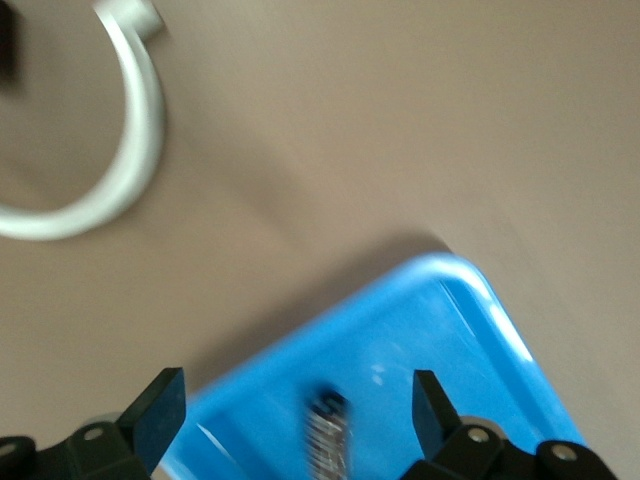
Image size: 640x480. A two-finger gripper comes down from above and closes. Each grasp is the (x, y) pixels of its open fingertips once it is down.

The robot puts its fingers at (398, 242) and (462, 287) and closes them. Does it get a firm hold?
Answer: No

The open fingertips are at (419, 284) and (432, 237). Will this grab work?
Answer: Yes

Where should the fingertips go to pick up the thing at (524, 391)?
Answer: [[399, 300], [412, 232]]

